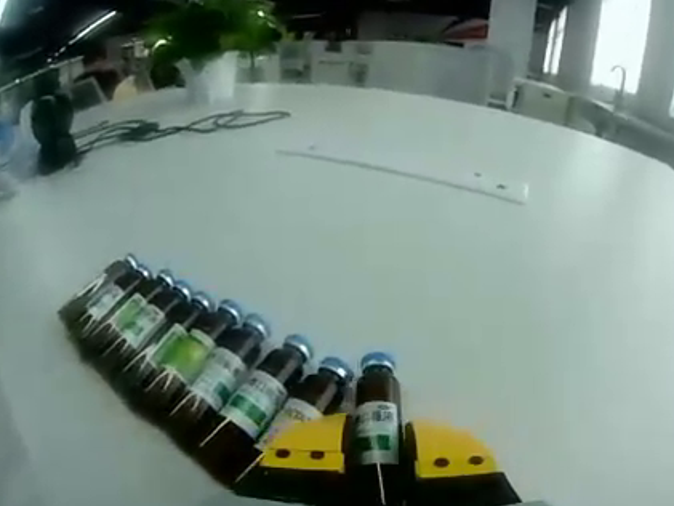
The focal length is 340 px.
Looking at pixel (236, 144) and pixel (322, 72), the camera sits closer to pixel (236, 144).
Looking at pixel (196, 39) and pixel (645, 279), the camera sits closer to pixel (645, 279).
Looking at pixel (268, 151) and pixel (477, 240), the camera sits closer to pixel (477, 240).
